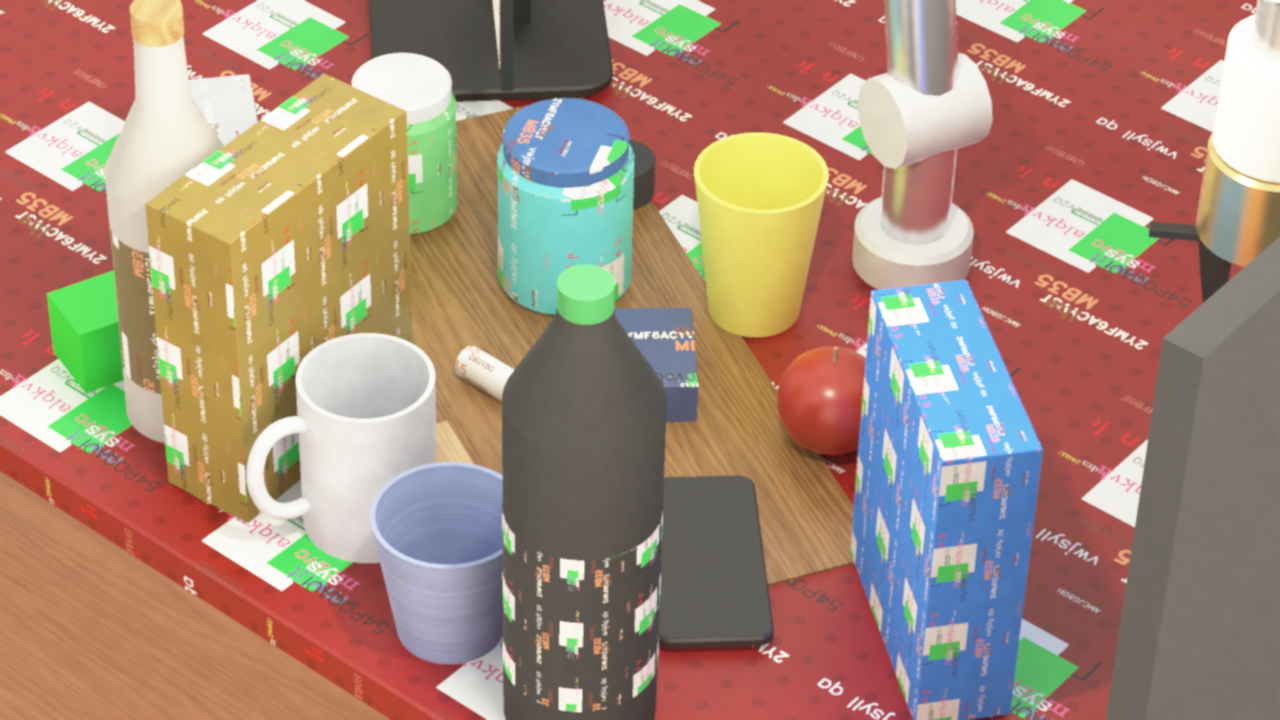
Q: what is distance of the box near (944,500) to the camera
(in m) Format: JSON
A: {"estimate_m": 1.91}
Q: Give me the direct distance from the bottle near (582,515) to the spot at pixel (484,47). (in m) Format: JSON
A: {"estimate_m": 0.71}
Q: From this vantage point, how far off is the bottle near (582,515)? (in m) Format: JSON
A: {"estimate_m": 1.88}
Q: Determine whether the cup near (431,536) is located at a distance greater than 1 m from the camera. Format: JSON
A: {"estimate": true}
